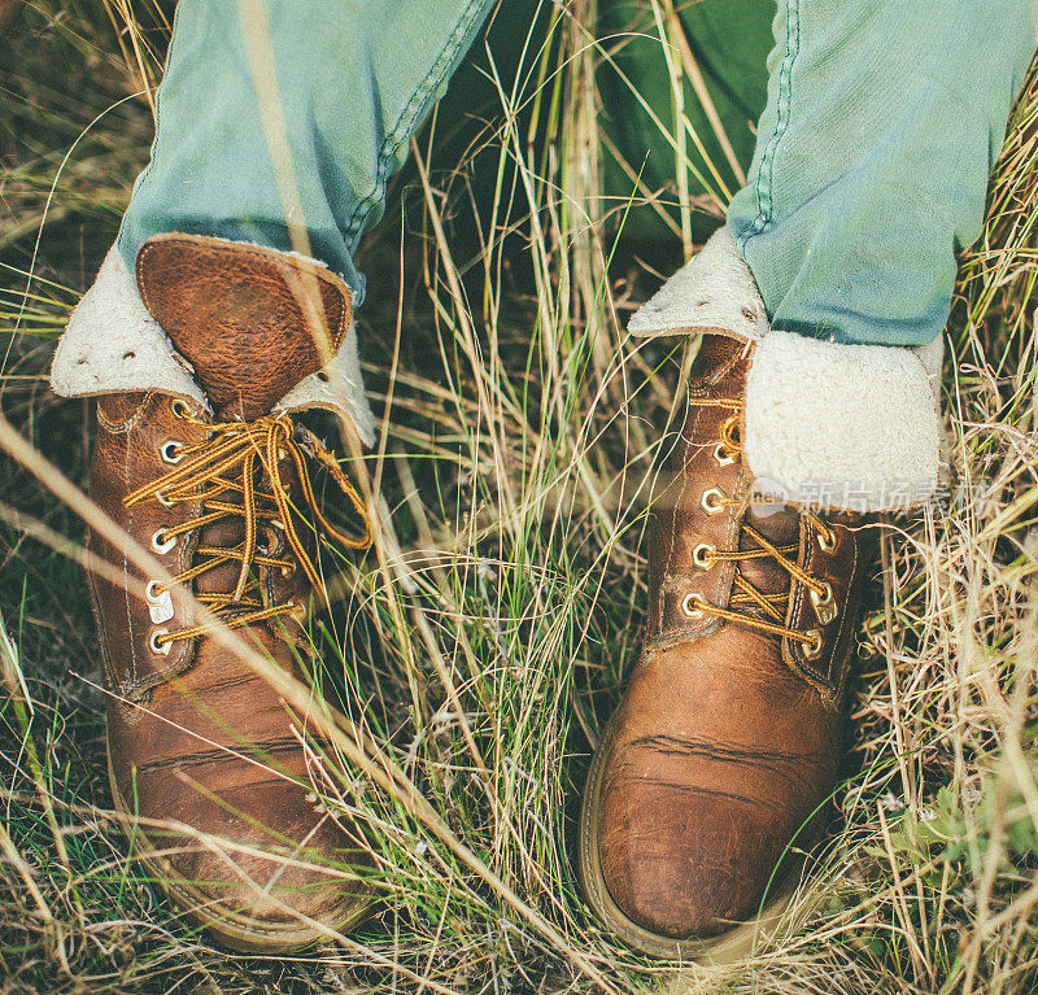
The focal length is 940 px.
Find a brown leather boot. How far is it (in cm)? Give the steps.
Position in the image: (244, 583)
Edge pixels: (213, 240), (234, 946)
Size in pixels = √((234 - 213)² + (946 - 240)²) = 706 px
Real size ≈ 29.4 cm
Distance = focal length · real size / size in pixels = 940 · 29.4 / 706 = 39.1 cm
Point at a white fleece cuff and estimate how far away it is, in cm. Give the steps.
Position in the image: (155, 365)
Edge pixels: (66, 331), (365, 398)
Size in pixels = √((365 - 66)² + (398 - 331)²) = 306 px
Real size ≈ 12.1 cm
Distance = focal length · real size / size in pixels = 940 · 12.1 / 306 = 37.2 cm
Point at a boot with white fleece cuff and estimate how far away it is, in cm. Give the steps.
Position in the image: (745, 614)
Edge pixels: (677, 956), (802, 339)
Size in pixels = √((802 - 677)² + (956 - 339)²) = 630 px
Real size ≈ 26.1 cm
Distance = focal length · real size / size in pixels = 940 · 26.1 / 630 = 38.9 cm
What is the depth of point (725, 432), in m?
0.399
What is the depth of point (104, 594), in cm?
41.0
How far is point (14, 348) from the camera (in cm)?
50.9
